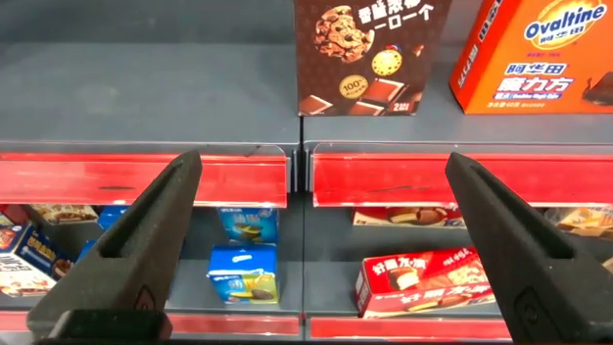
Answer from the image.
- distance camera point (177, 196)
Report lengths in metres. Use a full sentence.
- From the viewpoint of this photo, point (177, 196) is 0.10 m away.
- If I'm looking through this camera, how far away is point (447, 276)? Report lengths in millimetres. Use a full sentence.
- From the viewpoint of this photo, point (447, 276) is 455 mm away.
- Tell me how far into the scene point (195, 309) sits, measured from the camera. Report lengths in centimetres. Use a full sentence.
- Measured from the camera, point (195, 309) is 49 cm away.
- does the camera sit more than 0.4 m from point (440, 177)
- no
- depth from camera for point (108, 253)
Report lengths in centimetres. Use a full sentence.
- Point (108, 253) is at a depth of 8 cm.
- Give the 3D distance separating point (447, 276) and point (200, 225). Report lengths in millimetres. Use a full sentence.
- Measured in 3D, the distance from point (447, 276) to point (200, 225) is 427 mm.
